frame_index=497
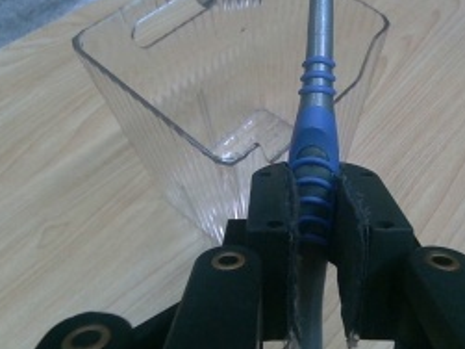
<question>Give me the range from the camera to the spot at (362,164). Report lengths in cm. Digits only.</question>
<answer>26.2</answer>
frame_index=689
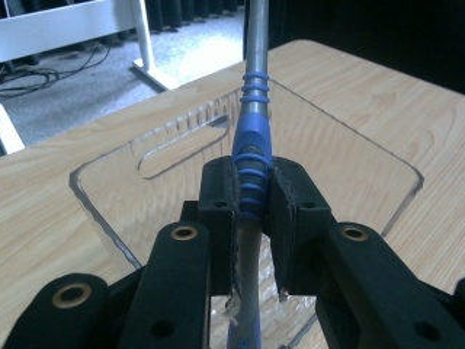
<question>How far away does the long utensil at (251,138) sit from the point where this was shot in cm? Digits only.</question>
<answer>10.8</answer>
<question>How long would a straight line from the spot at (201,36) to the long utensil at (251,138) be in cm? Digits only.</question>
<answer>204.3</answer>
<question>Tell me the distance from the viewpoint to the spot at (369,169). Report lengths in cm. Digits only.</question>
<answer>14.6</answer>
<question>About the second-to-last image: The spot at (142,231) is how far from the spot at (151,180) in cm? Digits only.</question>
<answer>3.7</answer>
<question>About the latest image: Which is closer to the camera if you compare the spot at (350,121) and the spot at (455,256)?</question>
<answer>spot at (455,256)</answer>
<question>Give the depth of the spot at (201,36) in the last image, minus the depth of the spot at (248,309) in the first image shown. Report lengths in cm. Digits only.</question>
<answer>189.7</answer>
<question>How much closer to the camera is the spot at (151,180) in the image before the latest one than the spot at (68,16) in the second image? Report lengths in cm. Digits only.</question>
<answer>96.4</answer>
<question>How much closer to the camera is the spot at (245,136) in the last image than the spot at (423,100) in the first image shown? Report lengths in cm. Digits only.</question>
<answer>17.8</answer>
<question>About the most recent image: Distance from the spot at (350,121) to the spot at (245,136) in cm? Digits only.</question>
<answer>26.9</answer>
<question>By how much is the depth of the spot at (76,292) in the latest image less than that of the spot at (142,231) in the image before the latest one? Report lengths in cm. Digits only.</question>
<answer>19.1</answer>
